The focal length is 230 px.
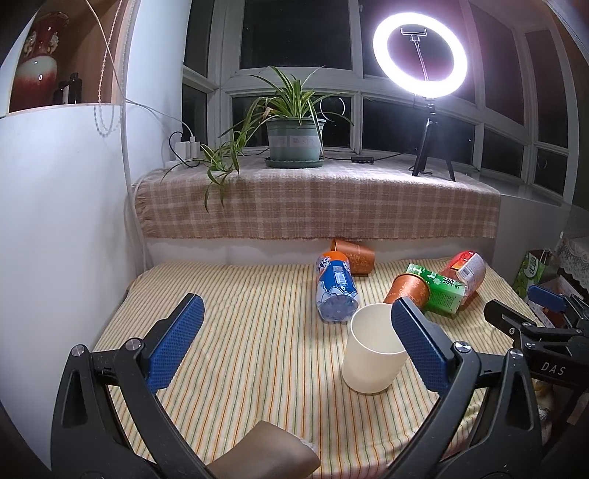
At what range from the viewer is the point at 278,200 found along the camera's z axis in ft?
1.46

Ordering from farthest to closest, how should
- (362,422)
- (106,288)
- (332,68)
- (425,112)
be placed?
(332,68) > (425,112) > (106,288) > (362,422)

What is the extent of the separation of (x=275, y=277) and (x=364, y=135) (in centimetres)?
103.5

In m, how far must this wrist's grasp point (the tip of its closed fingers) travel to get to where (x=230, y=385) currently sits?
0.21

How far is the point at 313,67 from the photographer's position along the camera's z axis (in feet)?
3.20

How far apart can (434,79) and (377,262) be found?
0.50m

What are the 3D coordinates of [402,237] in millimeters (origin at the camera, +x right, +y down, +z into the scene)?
(247, 5, 474)

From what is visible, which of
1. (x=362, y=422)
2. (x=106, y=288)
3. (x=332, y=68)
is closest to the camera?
(x=362, y=422)

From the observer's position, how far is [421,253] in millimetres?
495

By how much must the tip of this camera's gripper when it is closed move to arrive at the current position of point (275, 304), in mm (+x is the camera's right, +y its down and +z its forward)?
(-34, 87, 257)

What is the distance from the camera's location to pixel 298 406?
213mm

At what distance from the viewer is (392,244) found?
482 millimetres

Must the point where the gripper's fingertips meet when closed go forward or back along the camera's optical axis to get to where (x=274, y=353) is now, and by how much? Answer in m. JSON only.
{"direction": "forward", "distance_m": 0.158}

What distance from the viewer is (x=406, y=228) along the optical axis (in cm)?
46.5

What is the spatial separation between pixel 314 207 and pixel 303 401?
0.35 m

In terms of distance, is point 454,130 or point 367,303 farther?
point 454,130

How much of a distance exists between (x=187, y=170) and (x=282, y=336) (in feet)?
1.52

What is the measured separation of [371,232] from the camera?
1.539 feet

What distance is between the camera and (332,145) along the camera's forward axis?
1192 millimetres

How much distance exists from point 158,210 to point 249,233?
0.22m

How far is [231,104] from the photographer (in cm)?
106.6

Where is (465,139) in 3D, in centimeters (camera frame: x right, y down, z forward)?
(118.0, -66.7, 111.8)

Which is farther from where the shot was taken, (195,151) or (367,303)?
(195,151)

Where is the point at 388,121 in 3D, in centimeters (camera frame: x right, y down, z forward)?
(54.1, -65.6, 109.6)

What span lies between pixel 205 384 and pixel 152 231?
0.39m

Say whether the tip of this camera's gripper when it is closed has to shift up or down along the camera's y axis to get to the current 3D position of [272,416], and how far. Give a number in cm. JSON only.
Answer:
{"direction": "down", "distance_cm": 17.5}

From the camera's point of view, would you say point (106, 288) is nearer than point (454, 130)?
Yes
